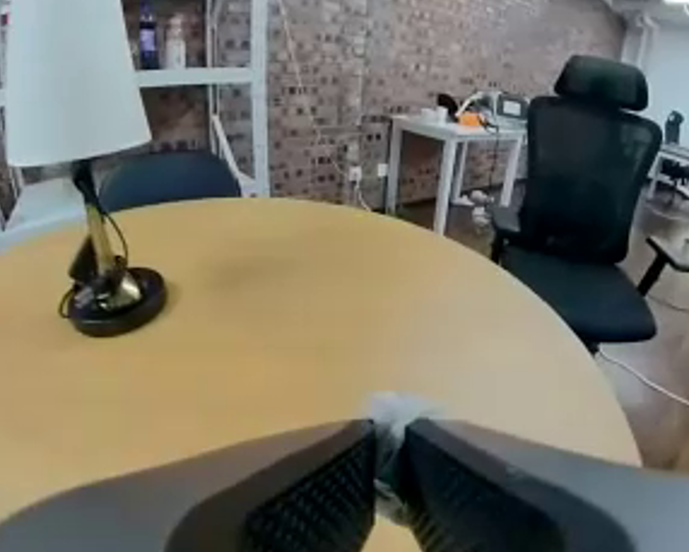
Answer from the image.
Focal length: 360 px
### depth from camera for point (131,179)
Options: 100 centimeters | 65 centimeters | 28 centimeters | 43 centimeters
100 centimeters

### Which is further into the scene, point (401,230) or point (68,350)?
Options: point (401,230) | point (68,350)
point (401,230)

### Which one is closer to the lens, point (258,319) or point (201,237), in this image?
Options: point (258,319) | point (201,237)
point (258,319)

### distance from point (391,249) to point (401,230)?
Options: 3 centimeters | 5 centimeters | 9 centimeters | 16 centimeters
9 centimeters

### At what distance from the camera does point (391,249) appear?
Options: 62 centimeters | 30 centimeters
62 centimeters

### From the camera, how far is point (393,251)?
Options: 11 centimeters | 34 centimeters | 61 centimeters | 19 centimeters
61 centimeters

